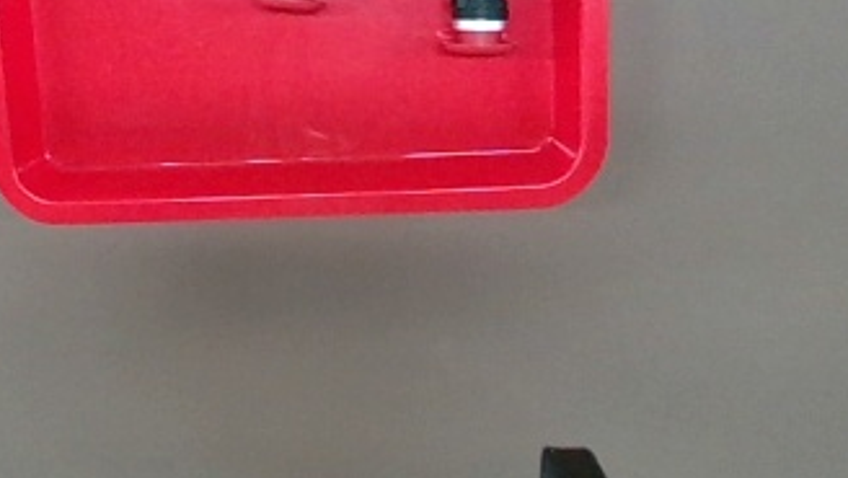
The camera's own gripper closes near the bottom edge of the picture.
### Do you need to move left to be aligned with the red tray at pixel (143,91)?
Yep

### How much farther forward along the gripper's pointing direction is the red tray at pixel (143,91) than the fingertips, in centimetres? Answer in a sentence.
Looking down the gripper's axis, the fingertips are behind the red tray at pixel (143,91) by 40.3 centimetres.

